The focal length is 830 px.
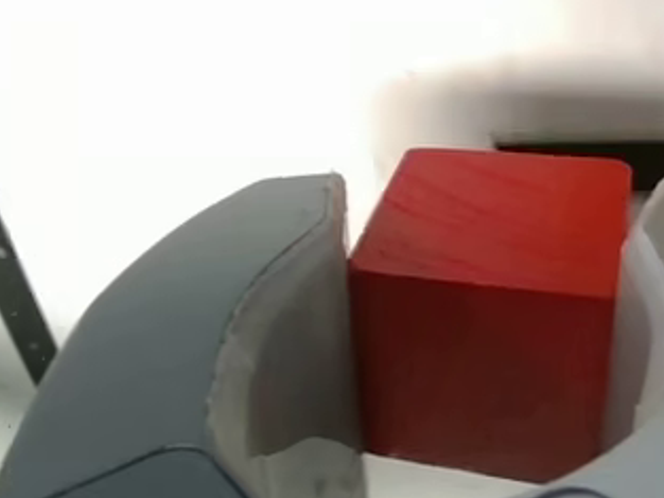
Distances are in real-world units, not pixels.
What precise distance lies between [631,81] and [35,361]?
9.63 inches

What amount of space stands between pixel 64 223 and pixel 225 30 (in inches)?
3.85

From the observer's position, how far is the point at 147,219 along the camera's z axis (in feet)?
0.90

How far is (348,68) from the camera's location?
0.23m

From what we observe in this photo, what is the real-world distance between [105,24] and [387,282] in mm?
157

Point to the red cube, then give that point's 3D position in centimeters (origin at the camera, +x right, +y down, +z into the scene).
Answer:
(488, 310), at (2.1, 0.8, 11.2)

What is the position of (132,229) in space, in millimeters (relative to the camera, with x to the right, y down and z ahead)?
(-66, -6, 277)

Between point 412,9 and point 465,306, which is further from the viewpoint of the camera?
point 412,9

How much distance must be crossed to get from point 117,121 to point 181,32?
39mm

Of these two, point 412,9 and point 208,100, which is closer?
point 412,9

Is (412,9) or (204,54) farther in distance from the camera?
(204,54)

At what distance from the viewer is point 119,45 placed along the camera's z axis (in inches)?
9.41

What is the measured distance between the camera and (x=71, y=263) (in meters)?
0.29

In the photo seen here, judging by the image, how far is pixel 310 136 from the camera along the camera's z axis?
24.1 centimetres

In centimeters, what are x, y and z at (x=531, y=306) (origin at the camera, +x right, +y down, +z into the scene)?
(2.6, 0.8, 10.9)

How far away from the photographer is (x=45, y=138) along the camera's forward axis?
10.42 inches

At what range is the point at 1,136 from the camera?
26.9 cm

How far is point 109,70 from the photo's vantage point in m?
0.24
